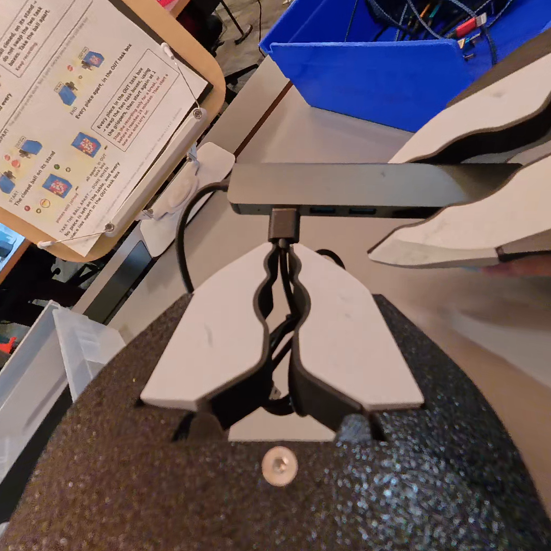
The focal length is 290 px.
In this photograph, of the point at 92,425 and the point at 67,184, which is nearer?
the point at 92,425

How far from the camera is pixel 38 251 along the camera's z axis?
162.6 cm

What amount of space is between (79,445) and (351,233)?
26.0 centimetres

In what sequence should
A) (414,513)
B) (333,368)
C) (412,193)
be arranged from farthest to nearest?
(412,193) > (333,368) > (414,513)

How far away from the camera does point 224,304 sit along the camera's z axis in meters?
0.090

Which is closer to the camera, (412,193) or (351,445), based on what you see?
(351,445)

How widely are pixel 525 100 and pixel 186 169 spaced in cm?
55.6

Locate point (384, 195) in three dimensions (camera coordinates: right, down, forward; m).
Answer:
(0.051, -0.038, 0.131)

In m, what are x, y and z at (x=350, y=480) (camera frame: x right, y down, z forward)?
(0.013, 0.034, 0.048)

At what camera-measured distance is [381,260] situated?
146mm

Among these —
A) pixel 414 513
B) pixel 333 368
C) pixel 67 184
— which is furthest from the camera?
pixel 67 184

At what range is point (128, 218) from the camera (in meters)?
0.393

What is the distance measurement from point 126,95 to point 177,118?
65 millimetres

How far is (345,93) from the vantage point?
312mm

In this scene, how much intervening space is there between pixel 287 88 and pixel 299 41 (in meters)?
0.121

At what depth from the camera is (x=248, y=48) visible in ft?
9.167

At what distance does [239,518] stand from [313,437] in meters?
0.201

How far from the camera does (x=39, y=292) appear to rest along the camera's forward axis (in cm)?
174.4

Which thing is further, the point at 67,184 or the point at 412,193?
the point at 67,184

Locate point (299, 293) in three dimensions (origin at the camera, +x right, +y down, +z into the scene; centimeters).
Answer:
(0.9, 0.6, 9.7)

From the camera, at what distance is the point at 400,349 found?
74 mm

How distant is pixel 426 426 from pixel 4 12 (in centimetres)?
54.7

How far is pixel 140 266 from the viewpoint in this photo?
527 millimetres
